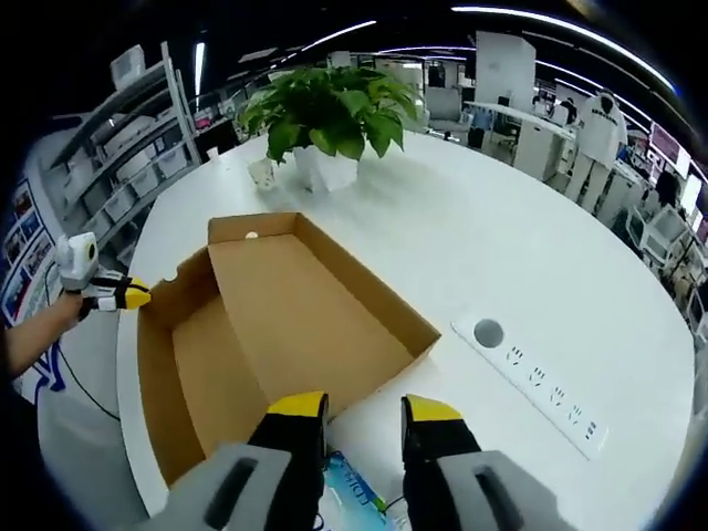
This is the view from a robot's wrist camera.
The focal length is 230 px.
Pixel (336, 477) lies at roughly 142 mm from the camera.
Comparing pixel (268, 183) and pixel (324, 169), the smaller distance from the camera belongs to pixel (324, 169).
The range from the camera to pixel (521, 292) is 290 mm.
